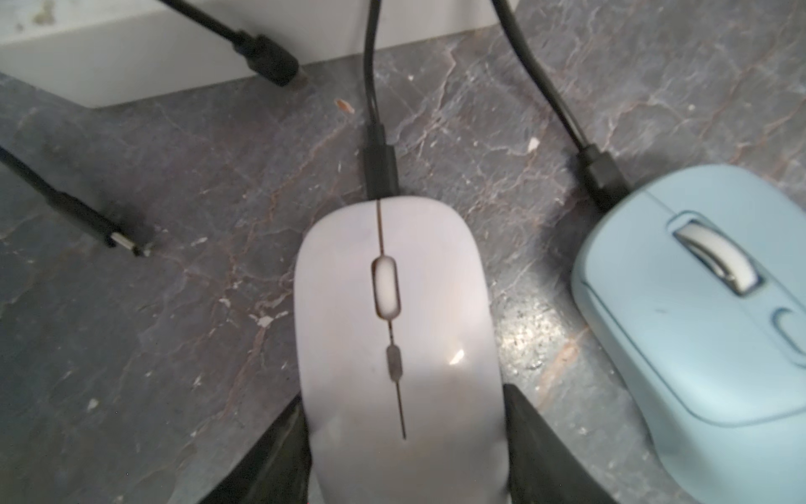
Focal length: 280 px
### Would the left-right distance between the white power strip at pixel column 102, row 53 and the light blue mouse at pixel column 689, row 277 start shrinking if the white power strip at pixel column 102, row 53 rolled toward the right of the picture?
Yes

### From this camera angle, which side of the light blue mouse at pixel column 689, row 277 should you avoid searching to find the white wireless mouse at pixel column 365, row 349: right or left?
Right

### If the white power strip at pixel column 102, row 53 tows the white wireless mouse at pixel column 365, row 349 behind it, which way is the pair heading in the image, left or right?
Left

